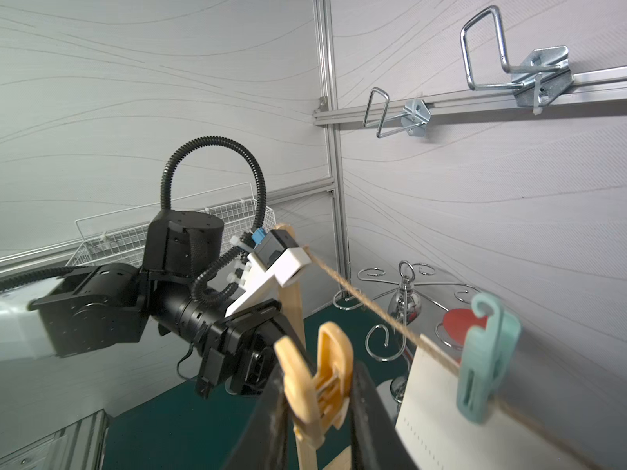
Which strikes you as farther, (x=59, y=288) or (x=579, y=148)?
(x=579, y=148)

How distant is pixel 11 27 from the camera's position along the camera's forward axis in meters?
0.424

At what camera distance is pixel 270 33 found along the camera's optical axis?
24.56 inches

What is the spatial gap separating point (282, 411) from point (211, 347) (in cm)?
18.1

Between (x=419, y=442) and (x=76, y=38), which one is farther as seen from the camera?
(x=76, y=38)

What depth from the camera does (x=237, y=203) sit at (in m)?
0.677

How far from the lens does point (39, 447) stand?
1.933 feet

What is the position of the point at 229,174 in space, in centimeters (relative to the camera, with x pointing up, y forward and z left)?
(14.4, 66.3, 21.1)

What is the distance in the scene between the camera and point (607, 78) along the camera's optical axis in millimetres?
267

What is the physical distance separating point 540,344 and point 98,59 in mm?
922

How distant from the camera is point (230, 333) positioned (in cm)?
22.7

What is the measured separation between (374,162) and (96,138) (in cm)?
59.6

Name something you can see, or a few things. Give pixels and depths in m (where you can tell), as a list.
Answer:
- yellow clothespin (331, 346): 0.087 m
- teal clothespin (488, 357): 0.129 m
- twine (394, 320)

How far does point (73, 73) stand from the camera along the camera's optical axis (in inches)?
18.63

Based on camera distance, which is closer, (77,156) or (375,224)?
(77,156)

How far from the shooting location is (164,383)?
27.71 inches

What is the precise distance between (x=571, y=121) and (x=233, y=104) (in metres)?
0.617

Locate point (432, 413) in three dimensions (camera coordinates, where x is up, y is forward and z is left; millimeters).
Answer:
(-112, 179, -80)
